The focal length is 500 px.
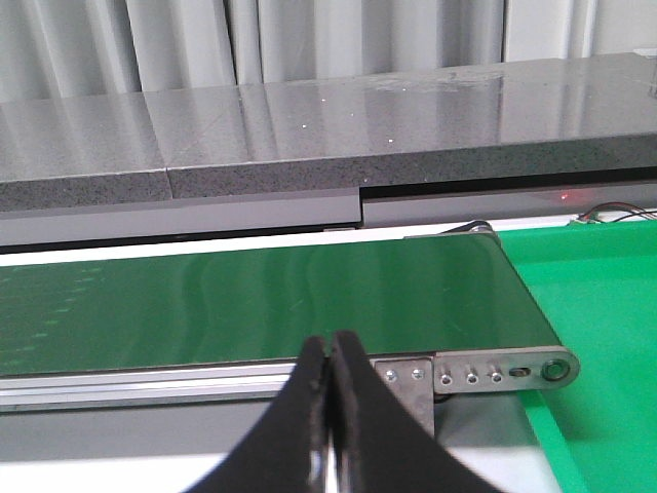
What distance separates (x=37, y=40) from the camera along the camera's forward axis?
1174mm

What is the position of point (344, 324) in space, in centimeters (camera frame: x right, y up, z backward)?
(1.2, -5.8, -32.9)

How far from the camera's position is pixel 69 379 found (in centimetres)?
30.9

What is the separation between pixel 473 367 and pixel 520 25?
101.1 centimetres

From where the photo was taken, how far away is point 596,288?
45.7 centimetres

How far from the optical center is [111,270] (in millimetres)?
422

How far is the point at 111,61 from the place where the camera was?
1171 mm

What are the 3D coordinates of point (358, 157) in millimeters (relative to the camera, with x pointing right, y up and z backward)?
(38, 88, -575)

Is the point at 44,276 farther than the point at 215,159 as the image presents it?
No

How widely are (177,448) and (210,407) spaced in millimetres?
39

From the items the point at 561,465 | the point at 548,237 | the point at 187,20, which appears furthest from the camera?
the point at 187,20

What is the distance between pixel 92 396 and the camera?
0.312 meters

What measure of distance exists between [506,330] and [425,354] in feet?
0.178

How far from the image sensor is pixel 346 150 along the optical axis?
599 millimetres

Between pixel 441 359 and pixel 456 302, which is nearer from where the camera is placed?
pixel 441 359

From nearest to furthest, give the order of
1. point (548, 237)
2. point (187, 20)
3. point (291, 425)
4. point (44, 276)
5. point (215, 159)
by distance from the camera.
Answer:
point (291, 425), point (44, 276), point (548, 237), point (215, 159), point (187, 20)

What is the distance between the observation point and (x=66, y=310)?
1.220ft

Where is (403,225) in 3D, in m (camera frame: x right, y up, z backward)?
(0.097, 0.011, -0.625)

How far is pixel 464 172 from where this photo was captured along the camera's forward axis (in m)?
0.578

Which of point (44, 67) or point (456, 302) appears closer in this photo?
point (456, 302)

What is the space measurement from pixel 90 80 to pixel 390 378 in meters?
1.189

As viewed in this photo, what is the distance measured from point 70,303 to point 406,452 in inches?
14.62

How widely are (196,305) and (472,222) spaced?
0.339 meters
